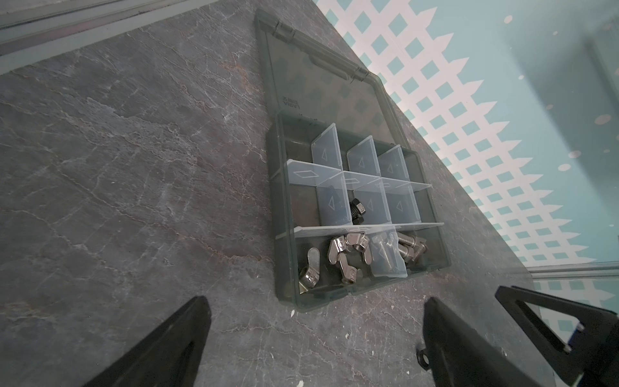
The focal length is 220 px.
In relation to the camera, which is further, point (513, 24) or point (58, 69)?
point (513, 24)

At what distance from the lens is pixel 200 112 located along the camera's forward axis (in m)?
0.243

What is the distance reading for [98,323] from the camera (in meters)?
0.151

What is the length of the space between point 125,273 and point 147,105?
14.7 cm

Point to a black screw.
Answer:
(356,211)

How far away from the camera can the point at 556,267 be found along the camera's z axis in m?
0.721

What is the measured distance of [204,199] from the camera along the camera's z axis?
216 mm

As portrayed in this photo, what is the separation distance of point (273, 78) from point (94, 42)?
18.2cm

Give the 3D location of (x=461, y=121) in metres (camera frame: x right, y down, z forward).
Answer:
(0.378, -0.156, 0.555)

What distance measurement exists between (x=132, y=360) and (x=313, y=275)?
0.186m

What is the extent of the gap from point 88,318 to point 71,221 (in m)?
0.066

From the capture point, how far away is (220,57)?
283 millimetres

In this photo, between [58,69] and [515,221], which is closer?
[58,69]

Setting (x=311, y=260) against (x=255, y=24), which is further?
(x=255, y=24)

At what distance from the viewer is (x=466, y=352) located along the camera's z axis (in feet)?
0.215

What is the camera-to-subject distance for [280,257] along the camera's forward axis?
217 millimetres

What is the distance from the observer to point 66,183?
164mm

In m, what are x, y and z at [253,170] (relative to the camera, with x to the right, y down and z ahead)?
(-0.071, -0.018, 0.258)
